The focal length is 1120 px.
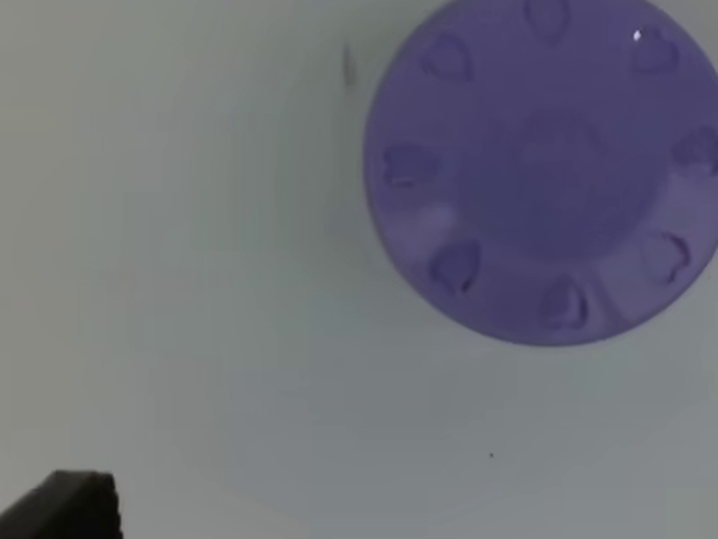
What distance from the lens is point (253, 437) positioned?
0.886 ft

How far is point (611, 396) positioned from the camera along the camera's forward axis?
272 millimetres

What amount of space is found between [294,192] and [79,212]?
0.050 metres

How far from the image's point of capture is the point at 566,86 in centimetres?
22.0

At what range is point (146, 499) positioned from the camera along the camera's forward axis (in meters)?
0.269

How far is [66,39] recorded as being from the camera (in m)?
0.273

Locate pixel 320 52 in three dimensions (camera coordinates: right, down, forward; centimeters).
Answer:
(-0.9, -5.3, 27.4)

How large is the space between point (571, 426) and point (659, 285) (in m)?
0.062

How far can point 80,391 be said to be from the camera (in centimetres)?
27.0

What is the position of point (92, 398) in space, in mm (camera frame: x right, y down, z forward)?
(-62, 30, 270)

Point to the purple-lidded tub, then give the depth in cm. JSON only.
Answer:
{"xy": [549, 157], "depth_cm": 21.9}

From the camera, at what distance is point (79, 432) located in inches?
10.61

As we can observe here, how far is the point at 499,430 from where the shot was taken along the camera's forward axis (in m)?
0.271

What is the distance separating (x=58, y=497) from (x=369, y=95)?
0.574 ft

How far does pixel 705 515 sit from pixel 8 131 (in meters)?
0.190
